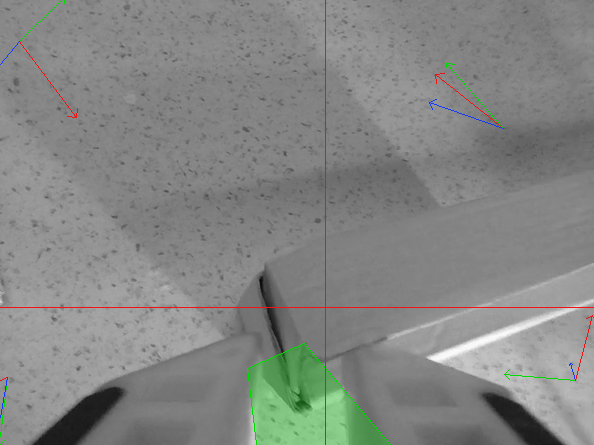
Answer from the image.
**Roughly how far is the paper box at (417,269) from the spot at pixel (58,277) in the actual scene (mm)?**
180 mm.

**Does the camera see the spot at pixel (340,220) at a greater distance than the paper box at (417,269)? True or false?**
True.

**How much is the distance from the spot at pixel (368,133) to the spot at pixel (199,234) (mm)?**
133 mm.

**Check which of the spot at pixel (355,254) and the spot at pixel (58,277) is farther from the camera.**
The spot at pixel (58,277).

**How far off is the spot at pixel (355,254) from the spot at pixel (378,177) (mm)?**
147 mm.

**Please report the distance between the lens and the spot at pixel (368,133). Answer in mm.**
249 mm.

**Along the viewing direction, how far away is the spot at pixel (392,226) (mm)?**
112 mm.

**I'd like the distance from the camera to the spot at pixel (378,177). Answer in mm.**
240 mm.

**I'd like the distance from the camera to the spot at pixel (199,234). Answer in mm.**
206 mm.

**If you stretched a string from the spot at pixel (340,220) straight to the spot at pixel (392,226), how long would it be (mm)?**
114 mm.

